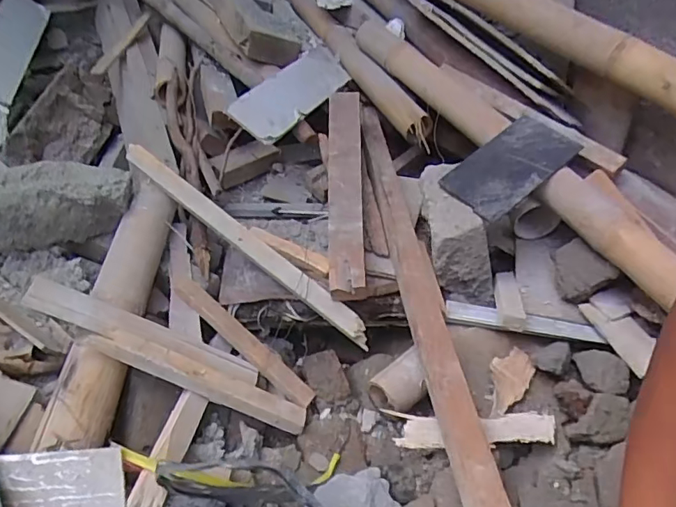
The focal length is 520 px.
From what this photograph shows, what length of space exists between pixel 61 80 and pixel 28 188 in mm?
506

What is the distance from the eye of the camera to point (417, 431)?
639 mm

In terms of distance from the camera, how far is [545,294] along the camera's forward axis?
0.78 metres

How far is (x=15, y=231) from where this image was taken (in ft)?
2.56

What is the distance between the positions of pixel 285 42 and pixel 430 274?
625 mm

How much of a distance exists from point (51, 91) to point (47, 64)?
508 millimetres

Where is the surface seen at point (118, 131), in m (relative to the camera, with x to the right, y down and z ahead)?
(-0.513, -0.284, 1.216)

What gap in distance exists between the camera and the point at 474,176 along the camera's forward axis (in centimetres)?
76.3

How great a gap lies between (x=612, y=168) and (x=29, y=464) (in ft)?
2.77

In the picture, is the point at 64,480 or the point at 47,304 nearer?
the point at 64,480

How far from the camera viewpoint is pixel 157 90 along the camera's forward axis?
41.42 inches

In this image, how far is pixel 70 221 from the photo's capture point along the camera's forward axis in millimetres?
802

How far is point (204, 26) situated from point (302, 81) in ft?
1.15

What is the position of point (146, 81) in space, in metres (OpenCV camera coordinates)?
(-0.427, -0.382, 1.159)

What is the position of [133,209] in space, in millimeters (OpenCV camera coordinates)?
(-320, -69, 815)

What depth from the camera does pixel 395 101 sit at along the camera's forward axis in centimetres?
101.9

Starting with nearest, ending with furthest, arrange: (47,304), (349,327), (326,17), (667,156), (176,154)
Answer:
(47,304), (349,327), (667,156), (176,154), (326,17)

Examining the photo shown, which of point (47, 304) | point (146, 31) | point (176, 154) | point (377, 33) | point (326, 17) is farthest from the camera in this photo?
point (146, 31)

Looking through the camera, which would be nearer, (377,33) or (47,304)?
(47,304)

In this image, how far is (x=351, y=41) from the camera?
114.9 cm

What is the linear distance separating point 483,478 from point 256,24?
960mm

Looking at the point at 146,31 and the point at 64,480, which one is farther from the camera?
the point at 146,31

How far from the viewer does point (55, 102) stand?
1.12 m
